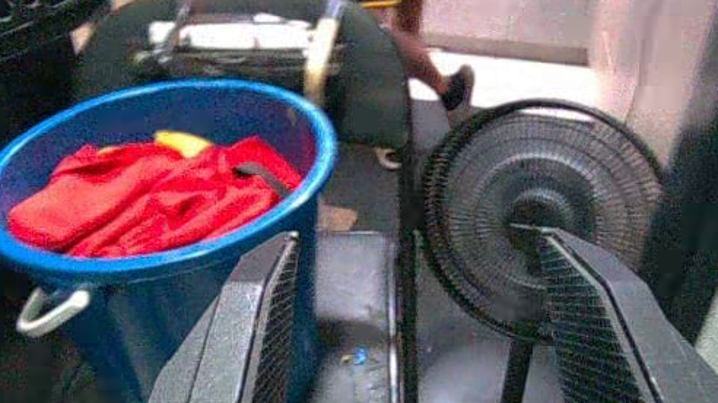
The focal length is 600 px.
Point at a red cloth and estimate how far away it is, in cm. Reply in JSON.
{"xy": [136, 197], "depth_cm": 56.9}
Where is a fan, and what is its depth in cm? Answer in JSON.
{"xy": [531, 164], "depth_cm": 77.2}
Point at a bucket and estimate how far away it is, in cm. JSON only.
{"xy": [129, 310], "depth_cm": 43.1}
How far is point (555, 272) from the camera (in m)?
0.106
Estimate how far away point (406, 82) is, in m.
0.734
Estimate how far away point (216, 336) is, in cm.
8.1
